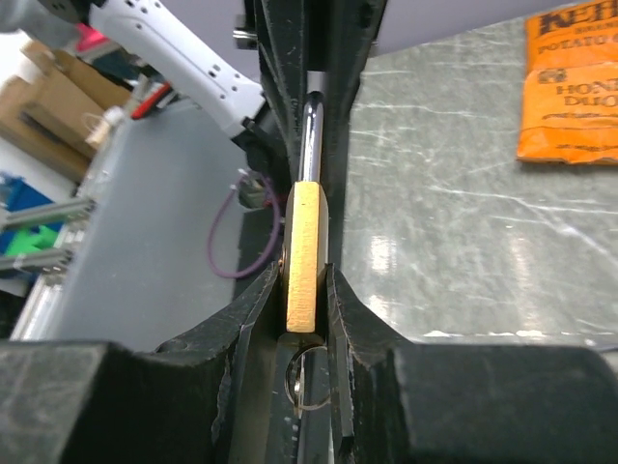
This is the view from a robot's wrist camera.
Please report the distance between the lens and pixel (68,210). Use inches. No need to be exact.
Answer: 31
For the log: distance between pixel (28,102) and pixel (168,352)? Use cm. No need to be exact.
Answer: 247
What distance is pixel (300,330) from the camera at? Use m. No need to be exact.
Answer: 0.11
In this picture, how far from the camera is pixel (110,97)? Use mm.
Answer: 2214
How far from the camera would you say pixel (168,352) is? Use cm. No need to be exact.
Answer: 7
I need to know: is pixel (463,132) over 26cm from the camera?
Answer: Yes
